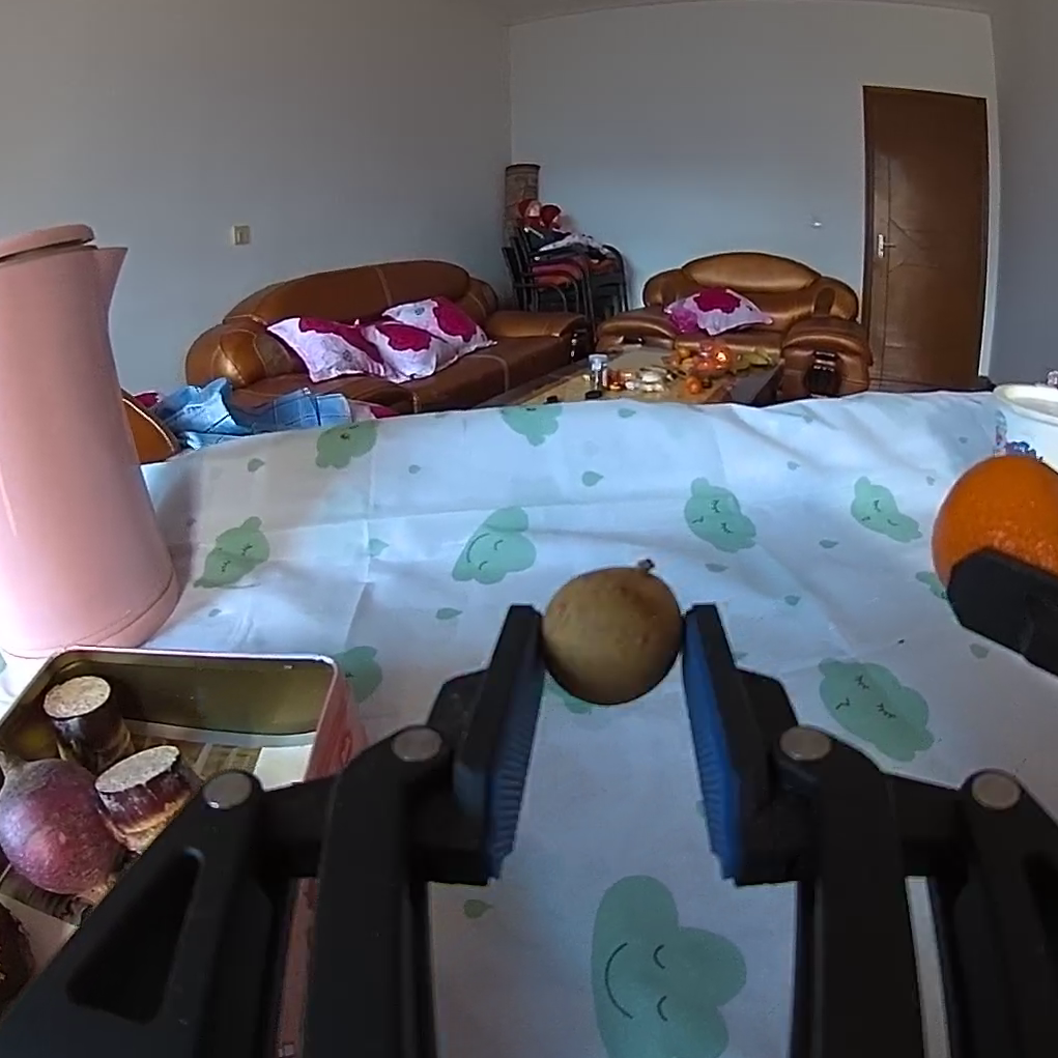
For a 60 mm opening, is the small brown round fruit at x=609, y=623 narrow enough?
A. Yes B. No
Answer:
A
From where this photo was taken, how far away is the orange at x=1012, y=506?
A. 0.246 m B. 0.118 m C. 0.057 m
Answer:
B
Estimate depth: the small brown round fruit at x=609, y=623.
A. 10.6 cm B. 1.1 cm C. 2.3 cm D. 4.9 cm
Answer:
A
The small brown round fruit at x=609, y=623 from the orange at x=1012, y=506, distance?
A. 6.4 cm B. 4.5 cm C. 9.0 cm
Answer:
C
